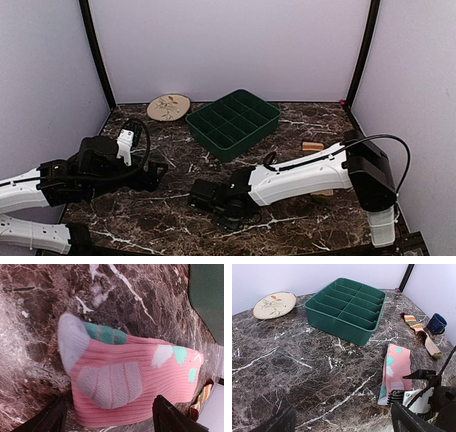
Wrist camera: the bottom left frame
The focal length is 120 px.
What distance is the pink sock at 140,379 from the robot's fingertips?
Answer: 3.7 cm
